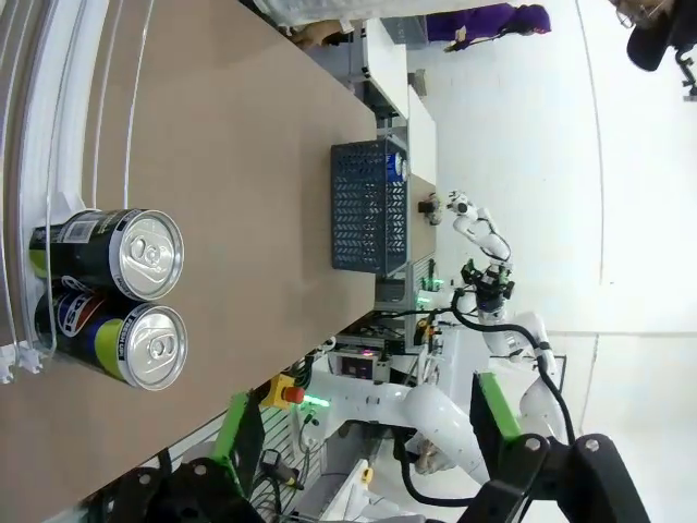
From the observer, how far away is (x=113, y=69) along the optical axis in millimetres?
300

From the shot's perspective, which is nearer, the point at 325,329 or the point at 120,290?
the point at 120,290

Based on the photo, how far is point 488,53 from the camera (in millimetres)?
3868

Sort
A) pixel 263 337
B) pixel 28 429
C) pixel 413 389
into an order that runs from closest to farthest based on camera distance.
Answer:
pixel 28 429, pixel 263 337, pixel 413 389

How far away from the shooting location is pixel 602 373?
3703 mm

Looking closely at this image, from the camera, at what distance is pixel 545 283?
4.001 m

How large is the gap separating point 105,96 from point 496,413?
407 millimetres

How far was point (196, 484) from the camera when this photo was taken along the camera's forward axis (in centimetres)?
8.8

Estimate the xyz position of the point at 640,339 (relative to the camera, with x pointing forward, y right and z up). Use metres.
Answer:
(3.510, 3.121, -0.632)

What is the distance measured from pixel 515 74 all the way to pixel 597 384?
3591 mm

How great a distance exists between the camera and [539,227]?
3927 mm

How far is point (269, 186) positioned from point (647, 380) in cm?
457.8

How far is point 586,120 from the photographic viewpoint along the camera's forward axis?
357.1 cm

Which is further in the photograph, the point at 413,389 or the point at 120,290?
the point at 413,389

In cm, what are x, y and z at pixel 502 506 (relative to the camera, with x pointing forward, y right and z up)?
(7.6, 3.3, -5.1)

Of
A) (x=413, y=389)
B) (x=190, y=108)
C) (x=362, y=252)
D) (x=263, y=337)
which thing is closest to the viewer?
(x=190, y=108)

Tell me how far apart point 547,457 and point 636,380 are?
469.7 centimetres

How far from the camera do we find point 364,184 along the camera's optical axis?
0.819m

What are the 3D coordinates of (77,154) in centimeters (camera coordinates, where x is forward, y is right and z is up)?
(27.9, -25.0, 11.5)

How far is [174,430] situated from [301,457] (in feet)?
2.262

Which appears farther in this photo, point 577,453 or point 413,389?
point 413,389

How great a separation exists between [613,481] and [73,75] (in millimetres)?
434

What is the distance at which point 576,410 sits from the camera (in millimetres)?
3852
